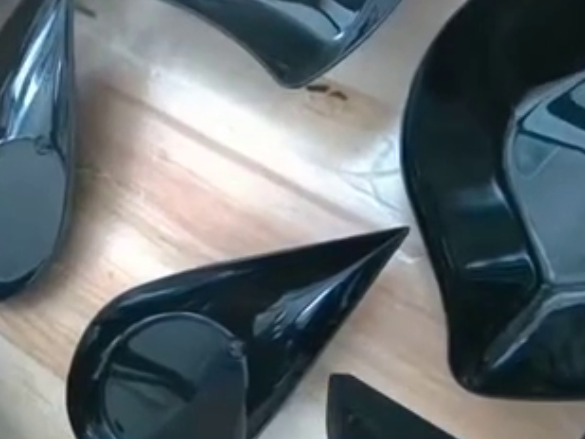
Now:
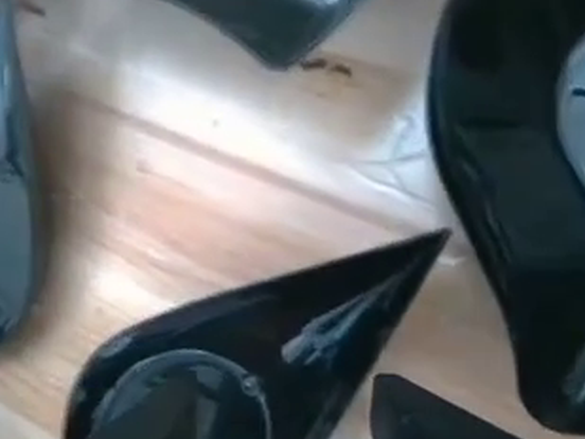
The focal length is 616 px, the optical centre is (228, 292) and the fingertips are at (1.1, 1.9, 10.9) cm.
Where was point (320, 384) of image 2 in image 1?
[290, 348]
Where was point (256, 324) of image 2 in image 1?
[243, 295]
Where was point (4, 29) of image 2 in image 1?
[63, 25]
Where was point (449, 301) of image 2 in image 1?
[401, 289]
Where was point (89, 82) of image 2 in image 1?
[126, 78]
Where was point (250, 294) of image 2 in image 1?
[239, 268]
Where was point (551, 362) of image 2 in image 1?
[474, 341]
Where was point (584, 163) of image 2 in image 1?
[521, 191]
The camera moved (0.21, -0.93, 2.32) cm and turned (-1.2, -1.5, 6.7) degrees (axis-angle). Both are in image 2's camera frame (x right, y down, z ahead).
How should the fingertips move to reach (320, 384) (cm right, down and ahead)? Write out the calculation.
In image 1: (290, 348)
Lens distortion: small
Corrected for the turn = (290, 348) rotated by (1.2, 1.5, -6.7) degrees = (312, 327)
Parallax in y = 327 - 384 = -57 px
Pixels from centre = 327 - 292 = 35 px
Depth = (focal length · move down - pixels from centre · move ahead) / parallax = (616 · (-0.93) - 35 · 2.32) / (-57) = (-572.88 - 81.2) / (-57) = -654.08 / (-57) = 11.5 cm
Right of the camera = (x - centre x) · depth / focal length = (320 - 228) · 11.5 / 616 = 1.7 cm
Down from the camera = (y - centre y) · depth / focal length = (384 - 292) · 11.5 / 616 = 1.7 cm
From the fingertips = (right, down, depth) - fingertips = (1.7, 1.7, 11.5) - (1.1, 1.9, 10.9) = (0.6, -0.2, 0.6) cm
Between the fingers? maybe
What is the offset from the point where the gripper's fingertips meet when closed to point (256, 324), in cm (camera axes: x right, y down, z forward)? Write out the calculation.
In image 1: (243, 295)
Lens distortion: small
Corrected for the turn = (243, 295) rotated by (1.2, 1.5, -6.7) degrees = (259, 279)
Parallax in y = 279 - 324 = -45 px
Pixels from centre = 279 - 292 = -13 px
Depth = (focal length · move down - pixels from centre · move ahead) / parallax = (616 · (-0.93) - (-13) · 2.32) / (-45) = (-572.88 - (-30.16)) / (-45) = -542.72 / (-45) = 12.1 cm
Right of the camera = (x - centre x) · depth / focal length = (256 - 228) · 12.1 / 616 = 0.6 cm
Down from the camera = (y - centre y) · depth / focal length = (324 - 292) · 12.1 / 616 = 0.6 cm
From the fingertips = (right, down, depth) - fingertips = (0.6, 0.6, 12.1) - (1.1, 1.9, 10.9) = (-0.5, -1.3, 1.2) cm
Between the fingers? no
